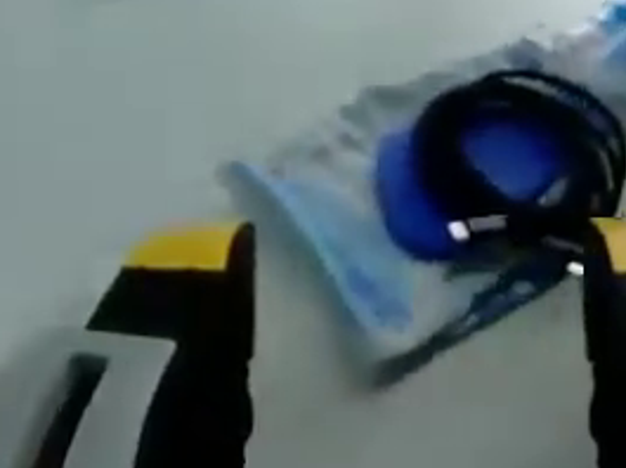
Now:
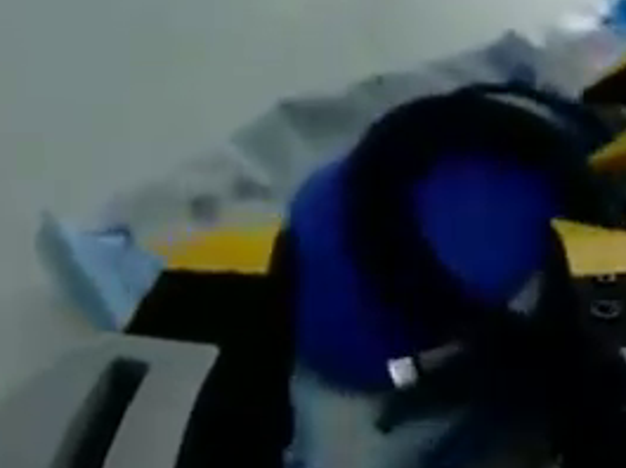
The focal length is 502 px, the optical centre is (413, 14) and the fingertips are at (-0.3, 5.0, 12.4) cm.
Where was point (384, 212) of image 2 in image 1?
[439, 147]
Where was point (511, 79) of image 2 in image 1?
[526, 69]
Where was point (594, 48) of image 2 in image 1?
[593, 44]
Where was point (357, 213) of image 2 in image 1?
[422, 149]
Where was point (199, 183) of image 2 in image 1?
[318, 139]
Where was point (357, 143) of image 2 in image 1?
[418, 114]
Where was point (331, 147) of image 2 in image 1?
[400, 116]
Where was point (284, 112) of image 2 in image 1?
[369, 93]
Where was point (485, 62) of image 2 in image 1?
[505, 59]
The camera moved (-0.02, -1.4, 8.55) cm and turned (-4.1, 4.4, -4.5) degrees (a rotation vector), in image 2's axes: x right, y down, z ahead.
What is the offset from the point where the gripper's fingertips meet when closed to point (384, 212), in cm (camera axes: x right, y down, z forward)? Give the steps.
Same point in image 1: (439, 147)
Lens distortion: small
Corrected for the turn = (439, 147) rotated by (4.1, -4.4, 4.5) degrees = (391, 109)
Shift in y = 109 - 212 = -103 px
Pixels from centre = 109 - 14 = 95 px
Depth = (focal length * move down - pixels from centre * move ahead) / shift = (502 * (-1.4) - 95 * 8.55) / (-103) = (-702.8 - 812.25) / (-103) = -1515.05 / (-103) = 14.7 cm
Right of the camera ~ -0.9 cm
Down from the camera ~ 6.2 cm
From the fingertips = (right, down, depth) - fingertips = (-0.9, 6.2, 14.7) - (-0.3, 5.0, 12.4) = (-0.6, 1.2, 2.3) cm
Would closing now pinch that exact spot? no
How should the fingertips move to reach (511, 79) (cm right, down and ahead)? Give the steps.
Same point in image 1: (526, 69)
Lens distortion: small
Corrected for the turn = (526, 69) rotated by (4.1, -4.4, 4.5) degrees = (482, 39)
Shift in y = 39 - 79 = -40 px
Pixels from centre = 39 - 14 = 25 px
Depth = (focal length * move down - pixels from centre * move ahead) / shift = (502 * (-1.4) - 25 * 8.55) / (-40) = (-702.8 - 213.75) / (-40) = -916.55 / (-40) = 22.9 cm
Right of the camera = (x - centre x) * depth / focal length = (511 - 413) * 22.9 / 502 = 4.5 cm
Down from the camera = (y - centre y) * depth / focal length = (79 - 14) * 22.9 / 502 = 3.0 cm
From the fingertips = (right, down, depth) - fingertips = (4.5, 3.0, 22.9) - (-0.3, 5.0, 12.4) = (4.8, -2.0, 10.5) cm
Would closing now pinch that exact spot? no
